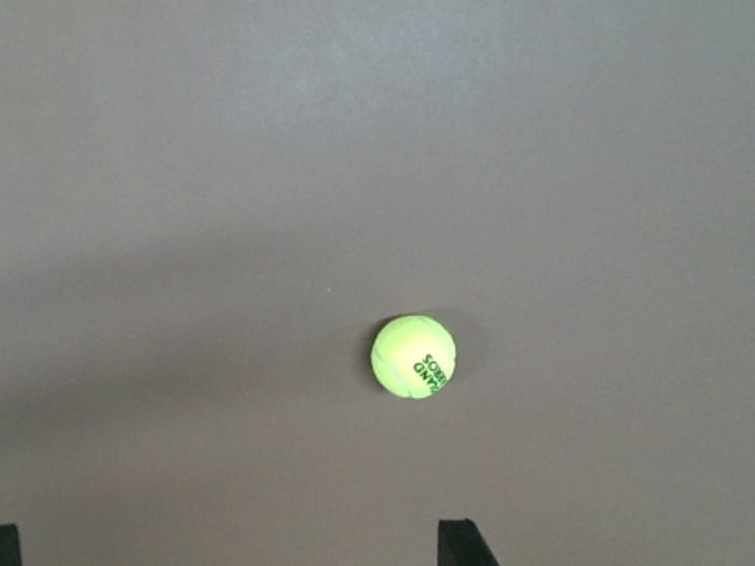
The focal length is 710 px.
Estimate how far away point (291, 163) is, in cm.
58.6
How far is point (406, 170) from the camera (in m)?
0.588
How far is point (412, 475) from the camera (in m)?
0.643
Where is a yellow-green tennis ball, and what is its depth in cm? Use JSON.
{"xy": [412, 356], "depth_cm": 56.2}
